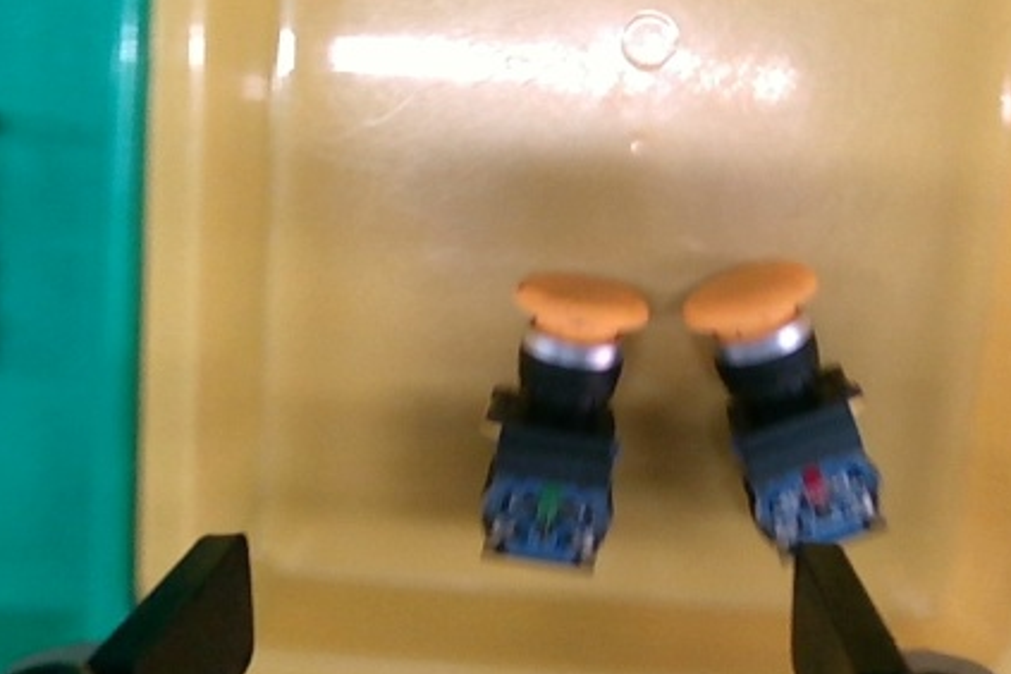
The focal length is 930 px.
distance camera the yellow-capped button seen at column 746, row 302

Estimated at 10.1 in.

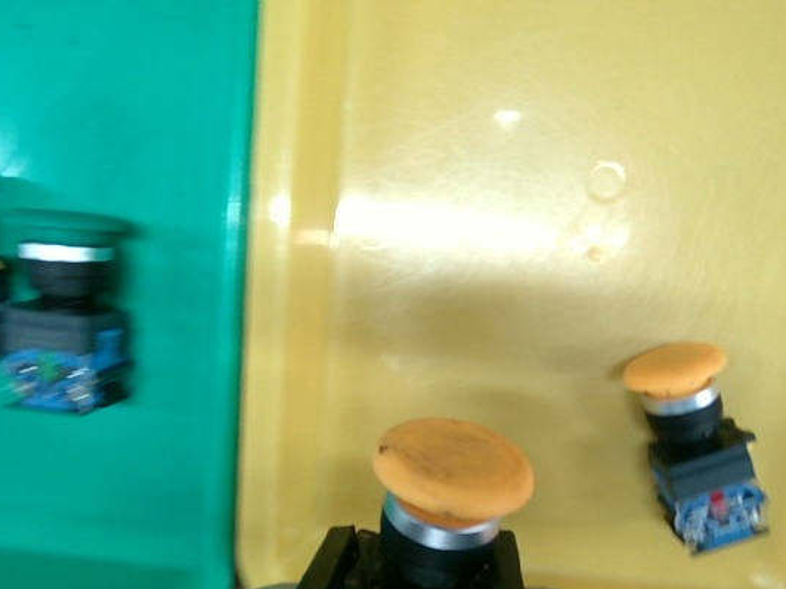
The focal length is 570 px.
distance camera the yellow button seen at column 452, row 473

Estimated at 5.2 in.

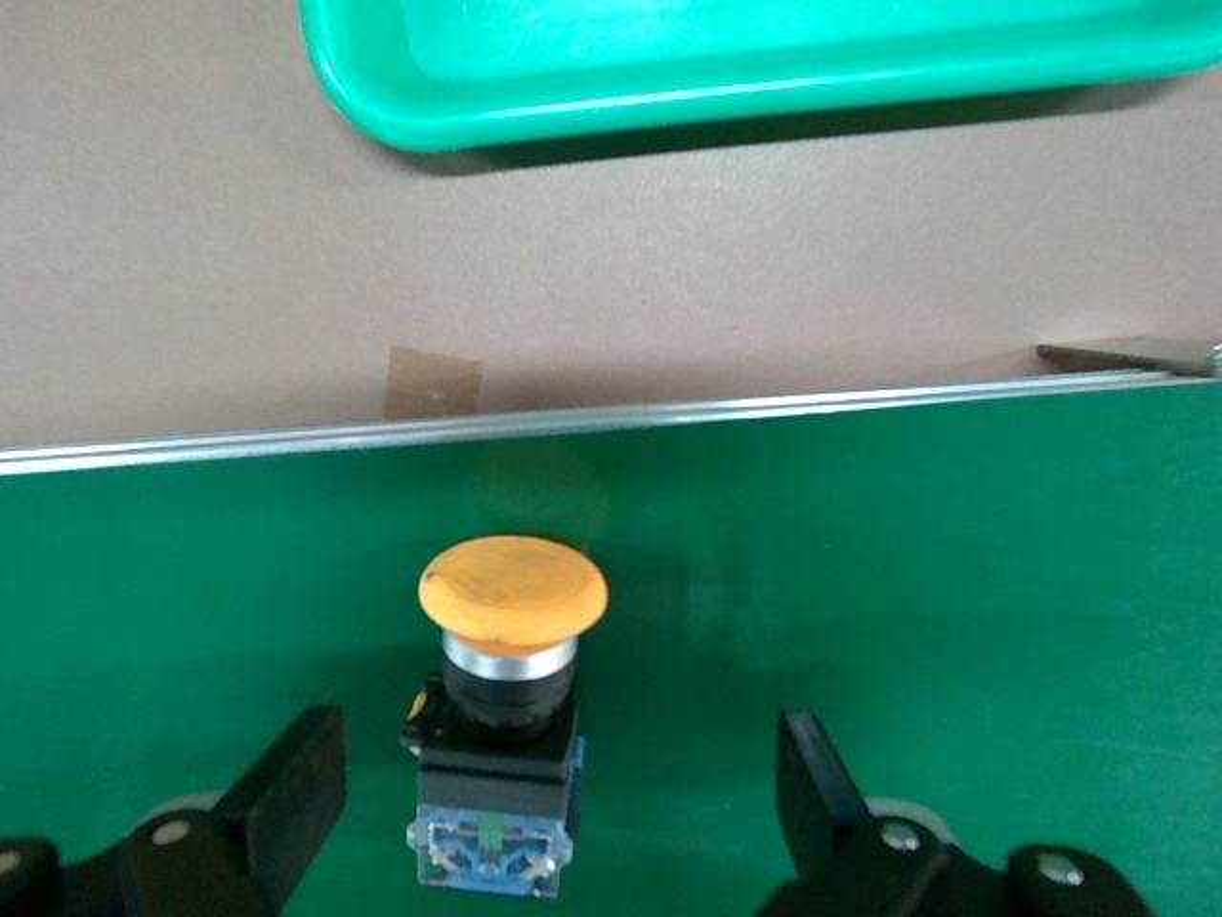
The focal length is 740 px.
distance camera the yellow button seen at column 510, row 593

Estimated at 6.0 in.

